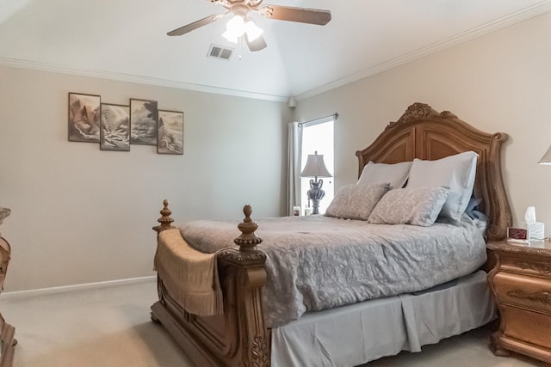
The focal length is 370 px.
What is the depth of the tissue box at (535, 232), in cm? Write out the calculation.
Edges: (525, 227), (544, 227)
Actual size ≈ 13.9 cm
Size in pixels = 544 - 525 = 19 px
Depth = focal length · actual size / size in pixels = 370 · 13.9 / 19 = 270.7 cm
